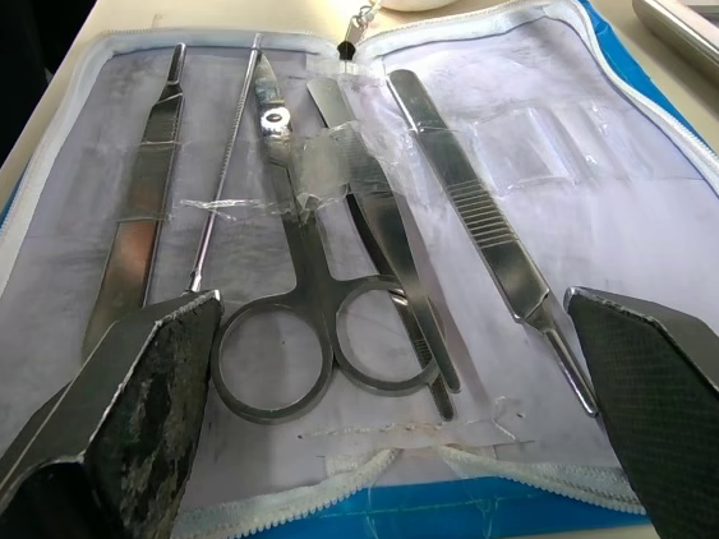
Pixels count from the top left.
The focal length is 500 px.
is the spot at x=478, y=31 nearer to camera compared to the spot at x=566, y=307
Nope

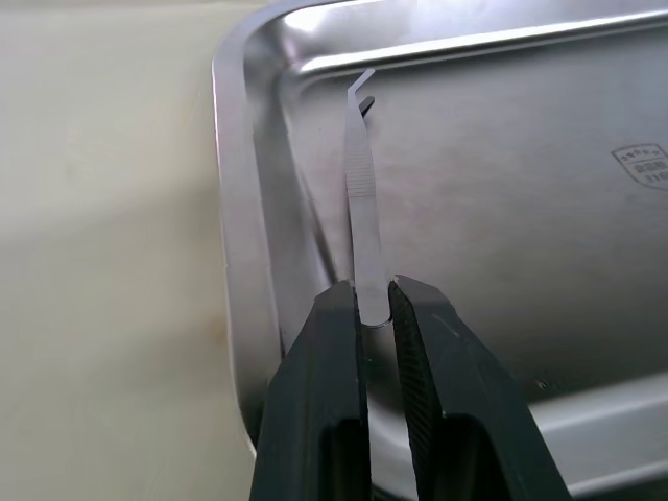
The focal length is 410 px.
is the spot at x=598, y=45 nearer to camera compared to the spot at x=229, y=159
Nope

